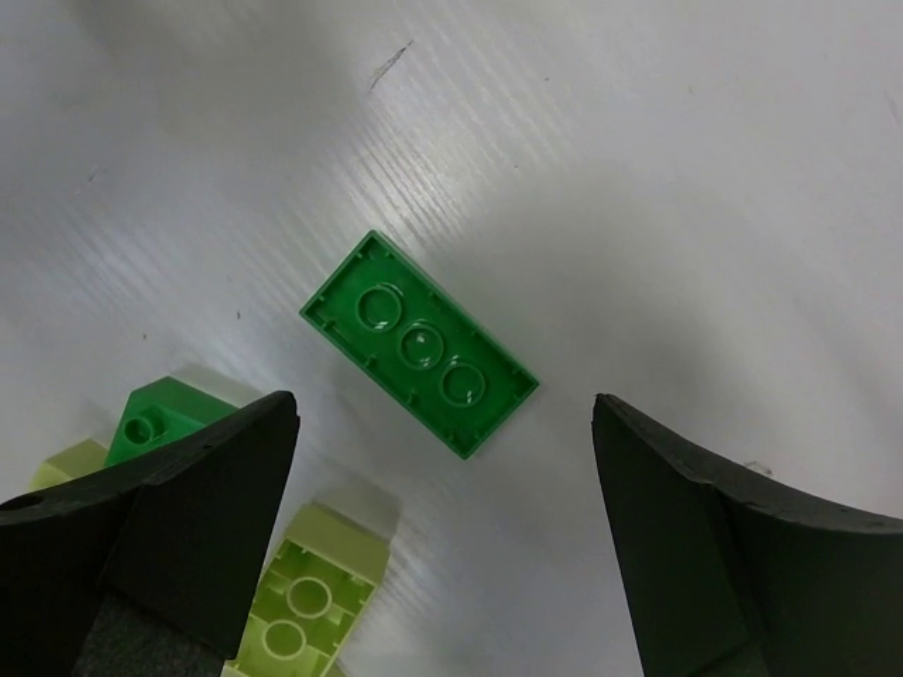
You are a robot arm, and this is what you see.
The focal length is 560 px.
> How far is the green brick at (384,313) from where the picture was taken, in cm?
16 centimetres.
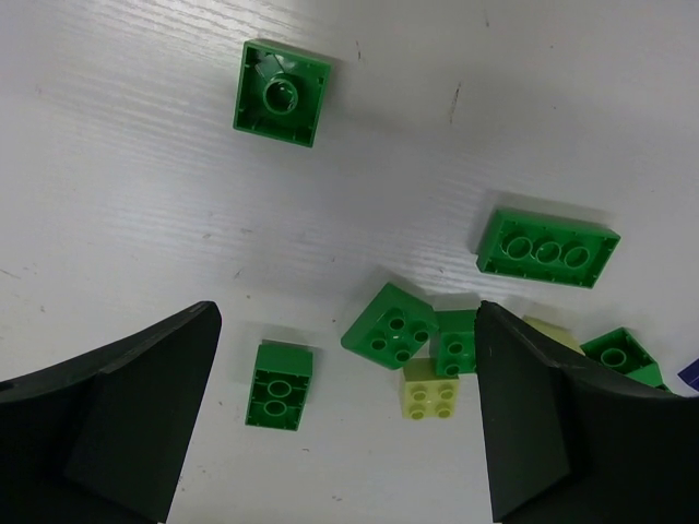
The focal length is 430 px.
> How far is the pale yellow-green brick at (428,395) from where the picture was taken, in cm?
25 centimetres.
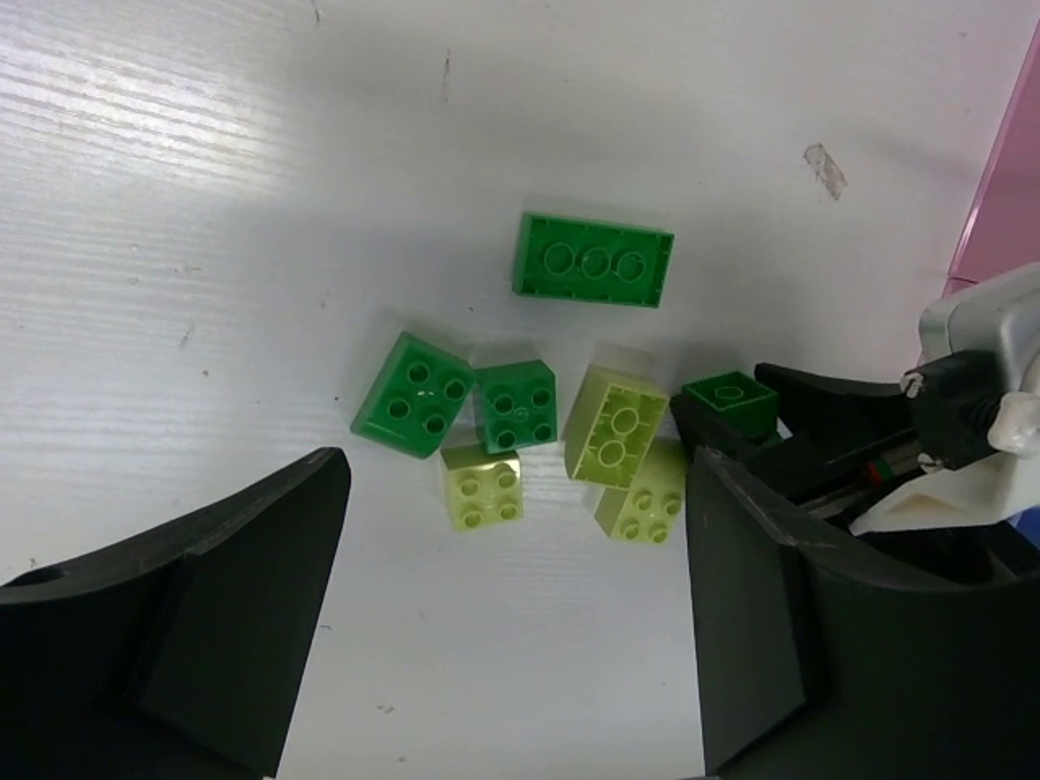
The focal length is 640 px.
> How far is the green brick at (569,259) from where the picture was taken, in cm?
26 centimetres.
